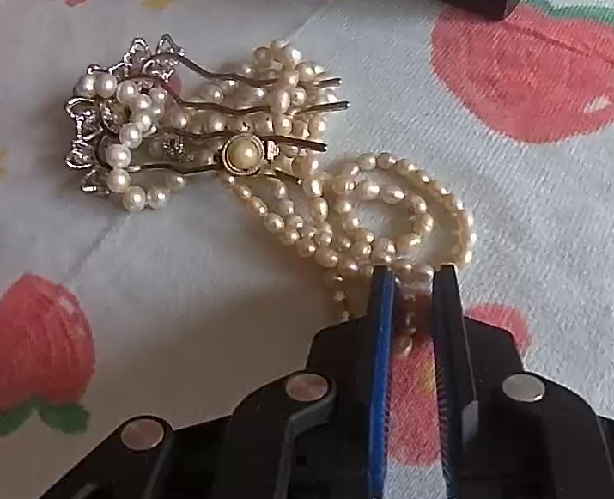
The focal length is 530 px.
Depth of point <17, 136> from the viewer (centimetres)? Point <17, 136> sits about 18.8 centimetres away.
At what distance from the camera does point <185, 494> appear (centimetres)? Somewhere near 7.3 centimetres.
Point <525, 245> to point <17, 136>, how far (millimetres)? I get 189 millimetres.
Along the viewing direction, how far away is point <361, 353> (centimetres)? Roughly 9.2 centimetres from the viewpoint.
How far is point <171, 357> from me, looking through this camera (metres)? Depth: 0.135 metres.
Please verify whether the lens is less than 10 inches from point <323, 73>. yes
